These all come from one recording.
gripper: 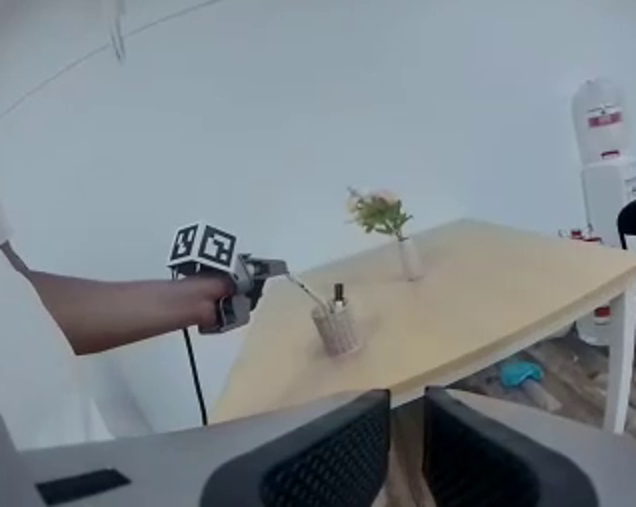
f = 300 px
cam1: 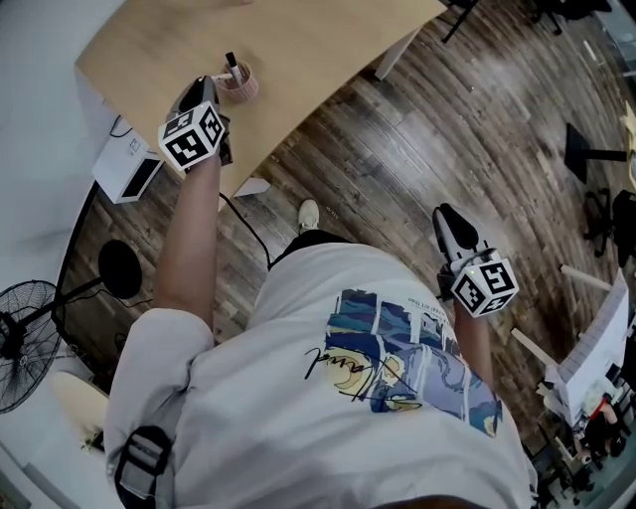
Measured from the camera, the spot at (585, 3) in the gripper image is one hundred ten centimetres away.
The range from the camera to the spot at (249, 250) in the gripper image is one hundred forty-four centimetres.
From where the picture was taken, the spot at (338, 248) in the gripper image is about one hundred forty-four centimetres away.
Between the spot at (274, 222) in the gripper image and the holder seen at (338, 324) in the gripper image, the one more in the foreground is the holder seen at (338, 324) in the gripper image.
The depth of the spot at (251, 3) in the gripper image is one hundred twenty-four centimetres.
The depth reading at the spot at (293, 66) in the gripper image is one hundred twenty-nine centimetres.
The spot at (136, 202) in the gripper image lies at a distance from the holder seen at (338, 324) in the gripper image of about one hundred twenty-eight centimetres.
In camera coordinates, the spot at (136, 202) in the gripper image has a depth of one hundred forty-two centimetres.
